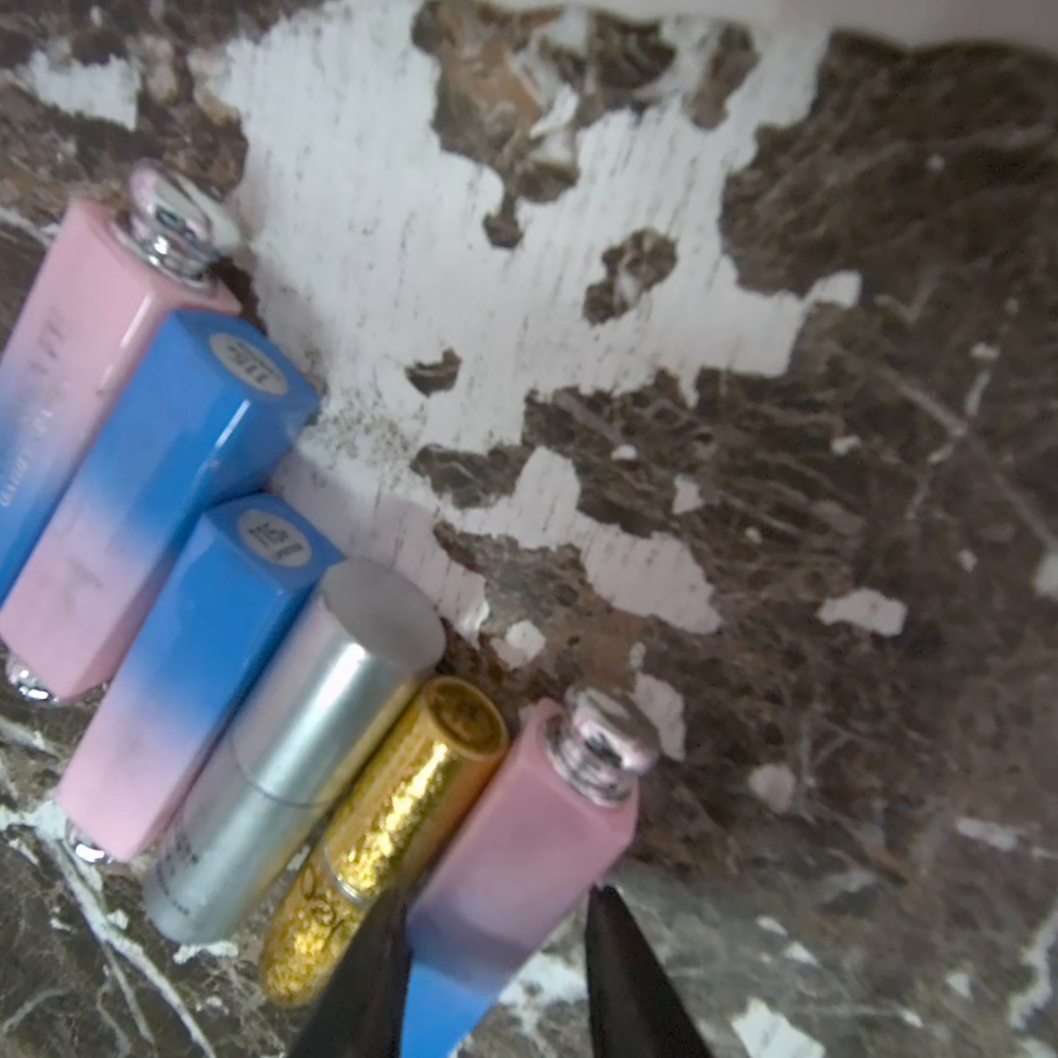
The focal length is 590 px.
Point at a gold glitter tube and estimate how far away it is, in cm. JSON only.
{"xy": [413, 795], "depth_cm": 9.7}
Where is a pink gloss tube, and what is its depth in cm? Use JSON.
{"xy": [547, 828], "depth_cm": 8.9}
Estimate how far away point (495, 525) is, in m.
0.101
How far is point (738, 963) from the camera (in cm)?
10.7
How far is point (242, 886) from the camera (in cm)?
10.7
